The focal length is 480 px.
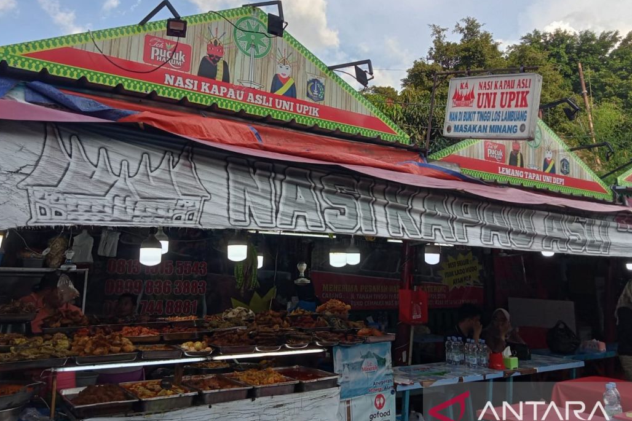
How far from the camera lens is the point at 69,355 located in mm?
4888

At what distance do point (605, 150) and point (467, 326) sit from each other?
852 inches

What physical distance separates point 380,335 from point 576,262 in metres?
9.38

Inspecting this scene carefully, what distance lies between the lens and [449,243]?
16.7 feet

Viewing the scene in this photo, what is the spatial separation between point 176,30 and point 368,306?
731 cm

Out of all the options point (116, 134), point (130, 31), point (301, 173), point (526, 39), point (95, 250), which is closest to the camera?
point (116, 134)

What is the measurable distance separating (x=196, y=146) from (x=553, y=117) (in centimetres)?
2887

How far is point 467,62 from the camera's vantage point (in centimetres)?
2473

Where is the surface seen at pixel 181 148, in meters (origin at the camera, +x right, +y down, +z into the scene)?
(-1.01, -0.47, 3.62)

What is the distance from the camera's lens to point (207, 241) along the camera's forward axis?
10106mm

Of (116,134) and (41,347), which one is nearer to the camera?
(116,134)

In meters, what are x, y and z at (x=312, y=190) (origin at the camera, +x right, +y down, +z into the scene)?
(-0.03, -0.17, 4.22)

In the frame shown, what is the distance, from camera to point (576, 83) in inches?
1229

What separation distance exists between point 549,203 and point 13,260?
851 cm

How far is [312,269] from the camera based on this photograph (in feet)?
35.7

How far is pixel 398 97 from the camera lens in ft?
72.9

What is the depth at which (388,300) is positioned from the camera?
11.9m

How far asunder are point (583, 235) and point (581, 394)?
81.0 inches

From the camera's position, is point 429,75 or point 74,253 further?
point 429,75

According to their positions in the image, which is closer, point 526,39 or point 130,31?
point 130,31

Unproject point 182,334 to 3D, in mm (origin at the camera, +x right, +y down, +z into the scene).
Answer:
(-1741, 1614, 6334)

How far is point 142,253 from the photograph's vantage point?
6042 mm

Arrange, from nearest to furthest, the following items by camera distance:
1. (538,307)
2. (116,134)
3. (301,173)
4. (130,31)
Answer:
(116,134)
(301,173)
(130,31)
(538,307)
